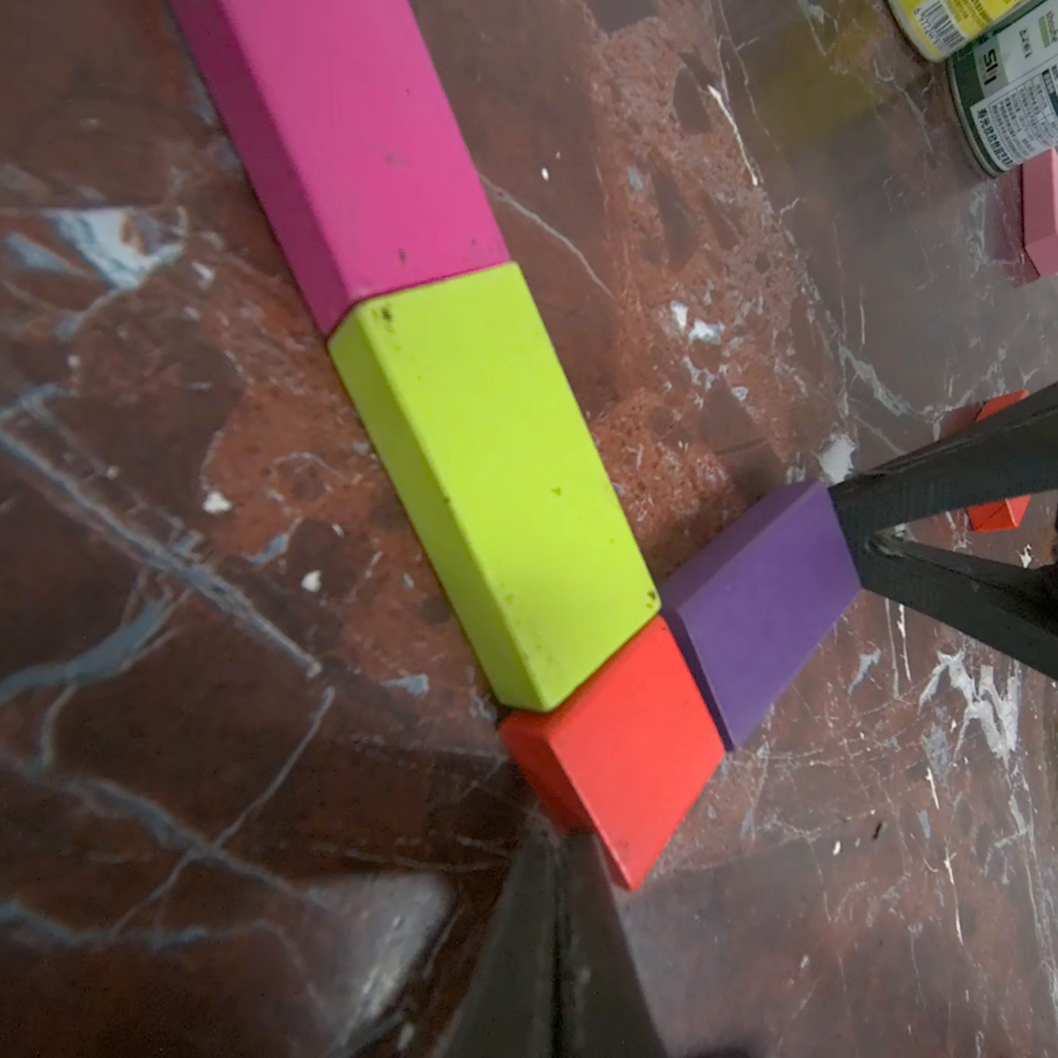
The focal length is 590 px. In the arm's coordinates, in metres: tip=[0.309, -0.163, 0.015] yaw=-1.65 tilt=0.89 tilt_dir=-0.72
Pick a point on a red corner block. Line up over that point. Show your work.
Red corner block: at (618, 758)
Going straight down, the gripper lands at: (536, 853)
Error right in the picture ≈ 0.005 m
Error up in the picture ≈ 0.015 m
Picture right, in the arm's axes = (cos(yaw), sin(yaw)) = (cos(-1.65), sin(-1.65)) = (-0.079, -0.997)
Picture up, in the arm's axes = (-sin(yaw), cos(yaw)) = (0.997, -0.079)
Move = error right * picture right + error up * picture up = 0.005 * (-0.079, -0.997) + 0.015 * (0.997, -0.079) = (0.015, -0.006) m
New position = tip + move = (0.309, -0.163) + (0.015, -0.006) = (0.324, -0.169) m
Length of the move = sqrt(0.015^2 + (-0.006)^2) = 0.016 m
Already lined up (within 0.02 m)? 0.016 < 0.02, so yes
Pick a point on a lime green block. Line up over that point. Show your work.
Lime green block: at (448, 365)
Going straight down, the gripper lands at: (536, 853)
Error right in the picture ≈ -0.027 m
Error up in the picture ≈ 0.068 m
Picture right, in the arm's axes = (cos(yaw), sin(yaw)) = (cos(-1.65), sin(-1.65)) = (-0.079, -0.997)
Picture up, in the arm's axes = (-sin(yaw), cos(yaw)) = (0.997, -0.079)
Move = error right * picture right + error up * picture up = -0.027 * (-0.079, -0.997) + 0.068 * (0.997, -0.079) = (0.070, 0.022) m
New position = tip + move = (0.309, -0.163) + (0.070, 0.022) = (0.379, -0.141) m
Length of the move = sqrt(0.070^2 + 0.022^2) = 0.073 m
Already lined up (within 0.02 m)? 0.073 >= 0.02, so no
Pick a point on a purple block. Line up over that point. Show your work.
Purple block: at (759, 597)
Going straight down, the gripper lands at: (536, 853)
Error right in the picture ≈ 0.044 m
Error up in the picture ≈ 0.042 m
Picture right, in the arm's axes = (cos(yaw), sin(yaw)) = (cos(-1.65), sin(-1.65)) = (-0.079, -0.997)
Picture up, in the arm's axes = (-sin(yaw), cos(yaw)) = (0.997, -0.079)
Move = error right * picture right + error up * picture up = 0.044 * (-0.079, -0.997) + 0.042 * (0.997, -0.079) = (0.038, -0.047) m
New position = tip + move = (0.309, -0.163) + (0.038, -0.047) = (0.347, -0.210) m
Length of the move = sqrt(0.038^2 + (-0.047)^2) = 0.060 m
Already lined up (within 0.02 m)? 0.060 >= 0.02, so no
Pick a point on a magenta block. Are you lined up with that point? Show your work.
Magenta block: at (318, 71)
Going straight down, the gripper lands at: (536, 853)
Error right in the picture ≈ -0.048 m
Error up in the picture ≈ 0.101 m
Picture right, in the arm's axes = (cos(yaw), sin(yaw)) = (cos(-1.65), sin(-1.65)) = (-0.079, -0.997)
Picture up, in the arm's axes = (-sin(yaw), cos(yaw)) = (0.997, -0.079)
Move = error right * picture right + error up * picture up = -0.048 * (-0.079, -0.997) + 0.101 * (0.997, -0.079) = (0.104, 0.040) m
New position = tip + move = (0.309, -0.163) + (0.104, 0.040) = (0.413, -0.123) m
Length of the move = sqrt(0.104^2 + 0.040^2) = 0.111 m
Lined up (within 0.02 m)? 0.111 >= 0.02, so no
